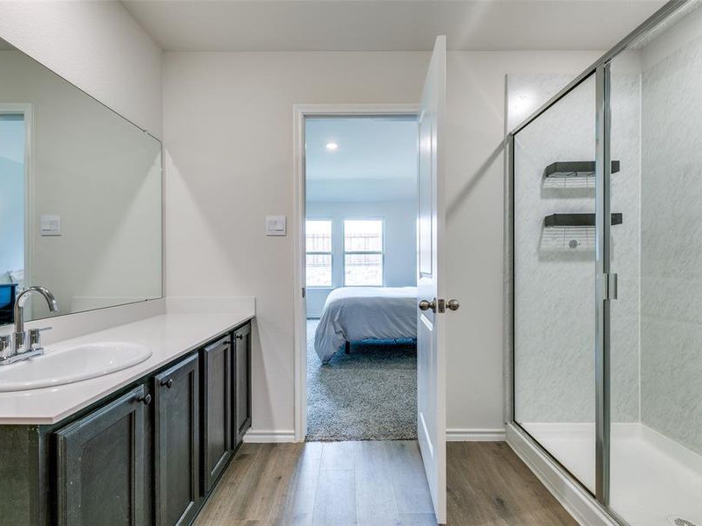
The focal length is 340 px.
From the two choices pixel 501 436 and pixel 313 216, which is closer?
pixel 501 436

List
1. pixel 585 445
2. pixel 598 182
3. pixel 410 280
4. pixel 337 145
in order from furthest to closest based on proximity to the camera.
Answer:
1. pixel 410 280
2. pixel 337 145
3. pixel 585 445
4. pixel 598 182

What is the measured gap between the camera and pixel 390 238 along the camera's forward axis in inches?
265

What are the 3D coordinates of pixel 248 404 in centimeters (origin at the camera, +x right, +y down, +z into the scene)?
(-63, 86, 207)

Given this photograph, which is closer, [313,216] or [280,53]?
[280,53]

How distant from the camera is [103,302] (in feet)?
5.40

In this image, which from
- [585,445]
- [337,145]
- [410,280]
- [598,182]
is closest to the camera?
[598,182]

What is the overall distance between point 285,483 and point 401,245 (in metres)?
5.37

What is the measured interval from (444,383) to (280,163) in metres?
1.58

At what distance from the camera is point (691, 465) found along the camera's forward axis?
5.70 ft

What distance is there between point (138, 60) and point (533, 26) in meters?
2.26

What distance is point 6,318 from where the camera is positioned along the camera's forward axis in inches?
45.7

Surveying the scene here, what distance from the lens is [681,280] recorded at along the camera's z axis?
1812mm

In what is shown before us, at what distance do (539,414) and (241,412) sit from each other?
1.80m

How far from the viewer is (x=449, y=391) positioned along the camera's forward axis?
2.17 meters

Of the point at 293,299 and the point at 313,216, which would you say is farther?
the point at 313,216

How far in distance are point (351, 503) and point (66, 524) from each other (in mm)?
1181

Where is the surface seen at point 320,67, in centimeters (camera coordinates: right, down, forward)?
(-19, -124, 215)

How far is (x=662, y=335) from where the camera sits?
1.89m

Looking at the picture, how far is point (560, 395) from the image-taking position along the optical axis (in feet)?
6.86

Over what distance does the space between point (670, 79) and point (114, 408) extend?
2909 mm

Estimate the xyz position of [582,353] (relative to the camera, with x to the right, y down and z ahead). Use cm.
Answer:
(136, 53, 200)

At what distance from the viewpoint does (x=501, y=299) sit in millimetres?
2172
